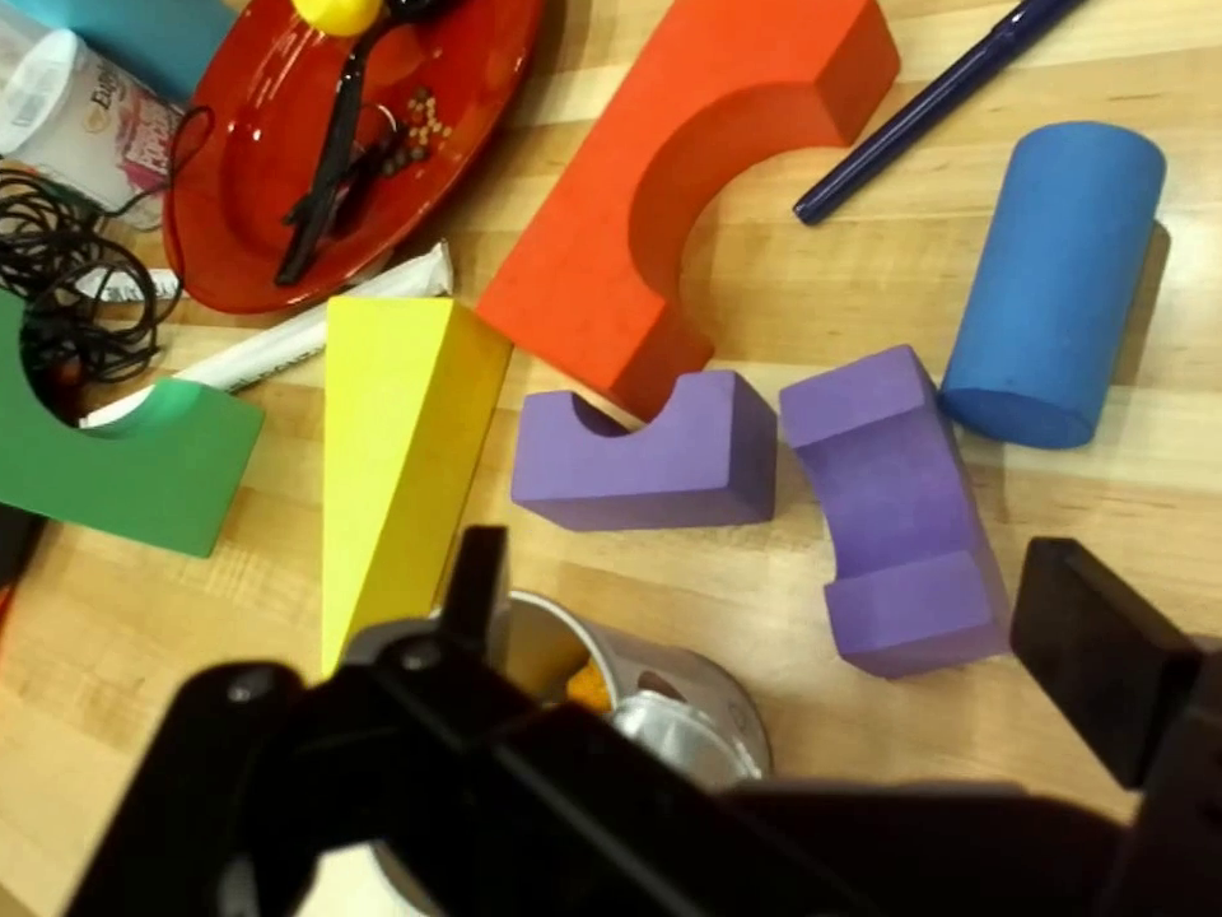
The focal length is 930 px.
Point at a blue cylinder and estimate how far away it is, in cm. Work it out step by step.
Position in the image: (1066, 250)
Edges: (1008, 441), (1105, 123)
Size in pixels = sqrt((1105 - 1008)^2 + (441 - 123)^2) = 332 px
Physical size: about 8.3 cm
Distance from the camera = focal length * physical size / size in pixels = 930 * 8.3 / 332 = 23.3 cm
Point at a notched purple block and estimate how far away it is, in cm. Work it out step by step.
Position in the image: (918, 606)
Edges: (848, 365), (935, 667)
Size in pixels = sqrt((935 - 848)^2 + (667 - 365)^2) = 314 px
Physical size: about 8.0 cm
Distance from the camera = focal length * physical size / size in pixels = 930 * 8.0 / 314 = 23.7 cm
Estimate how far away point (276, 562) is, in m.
0.414
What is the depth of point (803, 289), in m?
0.311
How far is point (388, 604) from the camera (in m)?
0.335
